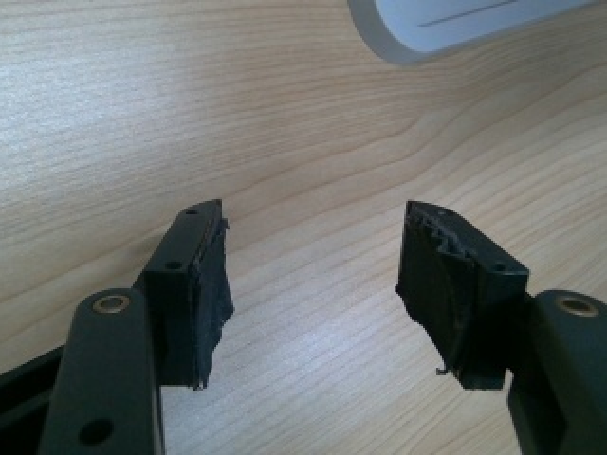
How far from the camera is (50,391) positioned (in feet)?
0.208

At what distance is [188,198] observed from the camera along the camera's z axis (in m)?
0.120

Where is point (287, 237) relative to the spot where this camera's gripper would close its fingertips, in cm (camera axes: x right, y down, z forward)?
(-0.7, 0.1, 2.6)

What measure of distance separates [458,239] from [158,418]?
0.065 m

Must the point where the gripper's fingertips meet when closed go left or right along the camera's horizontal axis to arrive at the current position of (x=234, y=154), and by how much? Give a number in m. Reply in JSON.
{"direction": "left", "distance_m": 0.023}

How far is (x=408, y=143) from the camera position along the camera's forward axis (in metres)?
0.165

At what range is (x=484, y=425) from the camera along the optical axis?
195 millimetres

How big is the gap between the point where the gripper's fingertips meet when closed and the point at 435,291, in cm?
3.6

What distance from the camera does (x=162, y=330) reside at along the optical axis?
2.96 inches

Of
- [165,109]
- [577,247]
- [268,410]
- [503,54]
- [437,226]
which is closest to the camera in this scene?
[437,226]

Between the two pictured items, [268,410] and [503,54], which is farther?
[503,54]

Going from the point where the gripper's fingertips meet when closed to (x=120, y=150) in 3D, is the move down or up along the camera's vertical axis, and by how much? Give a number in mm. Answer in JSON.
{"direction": "up", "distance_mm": 23}

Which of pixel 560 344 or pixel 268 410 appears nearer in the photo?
pixel 560 344

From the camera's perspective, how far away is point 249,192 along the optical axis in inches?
5.12

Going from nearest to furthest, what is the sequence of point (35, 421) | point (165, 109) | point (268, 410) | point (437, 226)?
1. point (35, 421)
2. point (437, 226)
3. point (165, 109)
4. point (268, 410)

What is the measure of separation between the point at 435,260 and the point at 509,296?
0.056ft

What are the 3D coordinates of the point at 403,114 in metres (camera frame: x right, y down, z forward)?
(0.038, -0.044, 0.163)

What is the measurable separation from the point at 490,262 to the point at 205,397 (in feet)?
0.301

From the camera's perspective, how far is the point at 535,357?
0.072m

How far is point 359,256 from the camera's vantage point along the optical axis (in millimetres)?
154

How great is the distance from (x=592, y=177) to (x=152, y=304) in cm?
24.9

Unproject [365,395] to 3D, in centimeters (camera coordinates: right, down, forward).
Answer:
(2.3, 6.3, 15.7)

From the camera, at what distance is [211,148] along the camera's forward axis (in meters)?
0.123

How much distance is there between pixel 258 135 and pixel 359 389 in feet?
0.328

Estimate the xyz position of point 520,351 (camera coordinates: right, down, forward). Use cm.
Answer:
(3.9, 2.2, 7.7)

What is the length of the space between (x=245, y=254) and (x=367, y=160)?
0.059 m

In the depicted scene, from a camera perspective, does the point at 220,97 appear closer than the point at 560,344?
No
